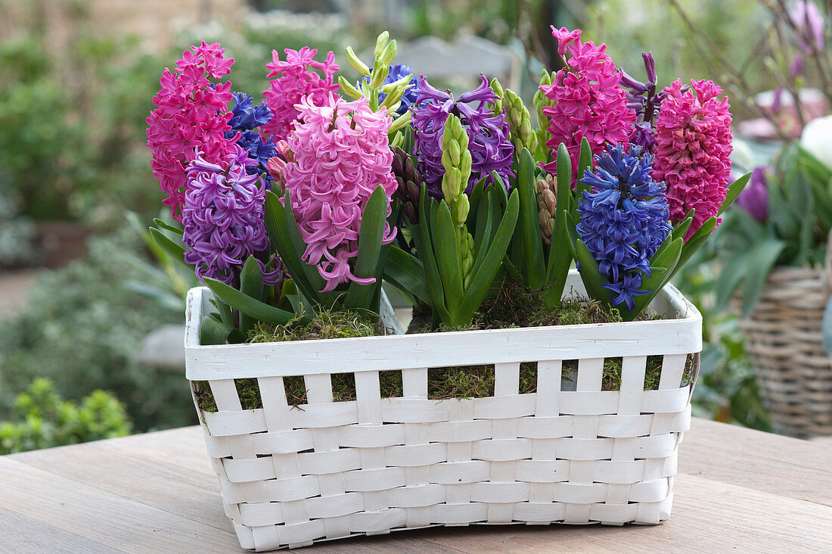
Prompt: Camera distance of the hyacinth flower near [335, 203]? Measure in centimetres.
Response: 81.3 centimetres

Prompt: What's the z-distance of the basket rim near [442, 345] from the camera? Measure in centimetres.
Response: 83.6 centimetres

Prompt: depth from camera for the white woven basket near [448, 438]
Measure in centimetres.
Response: 86.3 centimetres

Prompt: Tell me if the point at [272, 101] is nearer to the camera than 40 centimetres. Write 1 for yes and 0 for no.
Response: 0

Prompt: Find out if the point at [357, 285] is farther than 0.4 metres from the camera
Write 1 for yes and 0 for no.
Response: 1

